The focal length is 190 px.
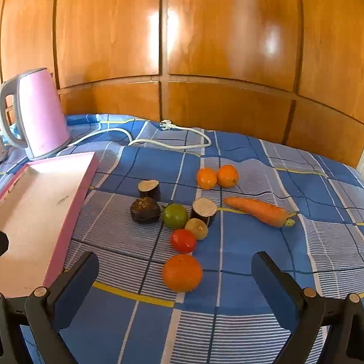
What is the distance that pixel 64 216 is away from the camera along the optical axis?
0.23m

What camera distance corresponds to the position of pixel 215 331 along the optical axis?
0.13 meters

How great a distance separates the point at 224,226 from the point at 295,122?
0.45m

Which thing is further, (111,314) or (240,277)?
(240,277)

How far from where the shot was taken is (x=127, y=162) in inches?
14.41

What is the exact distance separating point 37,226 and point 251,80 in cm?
58.5

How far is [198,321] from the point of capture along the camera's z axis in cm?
13.7

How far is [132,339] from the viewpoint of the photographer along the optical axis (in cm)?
11.8

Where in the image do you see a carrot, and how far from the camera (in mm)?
(258, 211), 251 mm

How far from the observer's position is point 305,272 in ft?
0.58

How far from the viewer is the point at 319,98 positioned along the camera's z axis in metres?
0.42

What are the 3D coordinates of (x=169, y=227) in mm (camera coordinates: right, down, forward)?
(-17, 60, 240)

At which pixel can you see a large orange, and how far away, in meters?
(182, 273), 0.156 meters

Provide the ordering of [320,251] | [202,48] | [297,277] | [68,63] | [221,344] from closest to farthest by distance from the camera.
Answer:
[221,344]
[297,277]
[320,251]
[202,48]
[68,63]

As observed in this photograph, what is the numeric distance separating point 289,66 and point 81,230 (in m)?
0.62

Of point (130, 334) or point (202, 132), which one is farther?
point (202, 132)

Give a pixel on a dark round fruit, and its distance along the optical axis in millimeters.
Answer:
(145, 210), 236 millimeters

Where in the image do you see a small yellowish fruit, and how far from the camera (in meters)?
(196, 228), 0.217 meters

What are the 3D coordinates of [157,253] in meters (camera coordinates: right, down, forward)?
(-0.028, 0.083, 0.203)

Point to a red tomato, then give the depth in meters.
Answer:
(182,241), 0.202 meters

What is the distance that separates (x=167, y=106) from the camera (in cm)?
52.0

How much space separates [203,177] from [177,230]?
120 mm
